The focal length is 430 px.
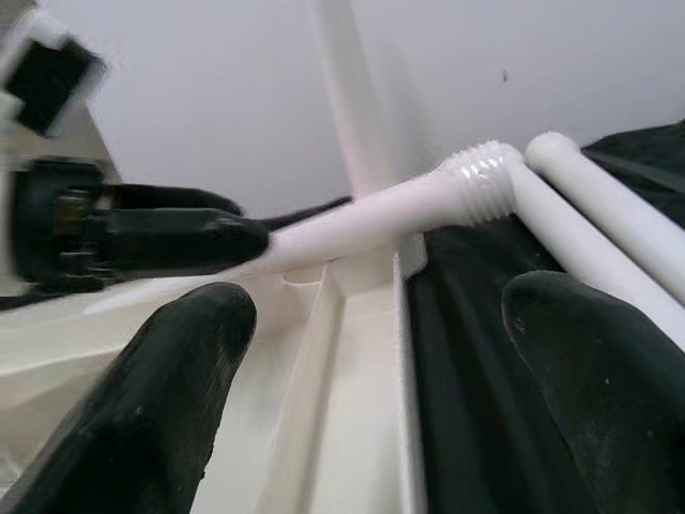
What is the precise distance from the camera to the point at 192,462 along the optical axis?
6.9 centimetres

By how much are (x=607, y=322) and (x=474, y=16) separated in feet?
1.613

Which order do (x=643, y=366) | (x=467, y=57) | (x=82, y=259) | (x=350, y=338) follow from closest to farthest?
1. (x=643, y=366)
2. (x=82, y=259)
3. (x=350, y=338)
4. (x=467, y=57)

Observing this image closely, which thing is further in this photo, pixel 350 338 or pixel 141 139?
pixel 141 139

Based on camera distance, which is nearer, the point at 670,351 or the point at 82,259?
the point at 670,351

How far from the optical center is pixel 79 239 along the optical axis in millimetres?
164

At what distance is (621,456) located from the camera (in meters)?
0.064

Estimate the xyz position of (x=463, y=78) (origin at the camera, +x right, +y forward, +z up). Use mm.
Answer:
(138, 496, 196)

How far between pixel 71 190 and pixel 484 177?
214mm

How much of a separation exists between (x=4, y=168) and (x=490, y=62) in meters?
0.471

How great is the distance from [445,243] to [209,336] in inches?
12.57

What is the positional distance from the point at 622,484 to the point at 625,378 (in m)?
0.016

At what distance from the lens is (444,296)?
0.980 ft

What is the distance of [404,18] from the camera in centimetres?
48.0

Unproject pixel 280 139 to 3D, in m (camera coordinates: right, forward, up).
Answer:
(-0.079, 0.551, 0.140)

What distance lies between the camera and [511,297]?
3.75 inches

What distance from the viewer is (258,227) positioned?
190 mm

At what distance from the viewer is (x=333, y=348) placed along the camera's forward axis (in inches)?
10.45

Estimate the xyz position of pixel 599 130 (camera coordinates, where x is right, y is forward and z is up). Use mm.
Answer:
(292, 494, 137)

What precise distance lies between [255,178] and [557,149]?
0.364 metres

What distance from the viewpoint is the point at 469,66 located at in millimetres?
491

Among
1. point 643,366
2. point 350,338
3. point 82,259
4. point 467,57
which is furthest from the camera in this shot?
point 467,57

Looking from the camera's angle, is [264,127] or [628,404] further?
[264,127]
